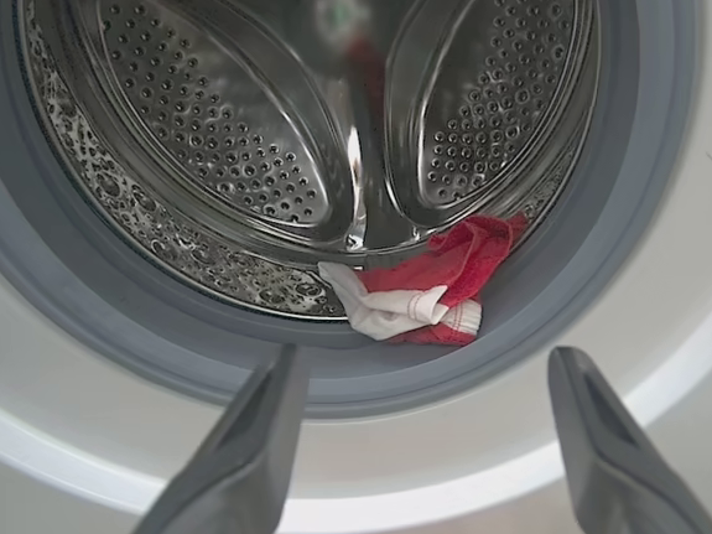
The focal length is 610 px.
Measured point to point, the surface at (692, 395) and the surface at (351, 32) are 41.5 centimetres apart.
The range from the camera to the surface at (399, 376) is 31.5 centimetres.
The depth at the surface at (420, 517) is 34.2 centimetres.
The surface at (415, 24) and the surface at (399, 376) are 36.0 centimetres apart.
Depth comparison of the surface at (415, 24) and the surface at (544, 253): the farther is the surface at (415, 24).
Seen from the camera, the surface at (351, 32) lies at a depth of 55.3 centimetres.
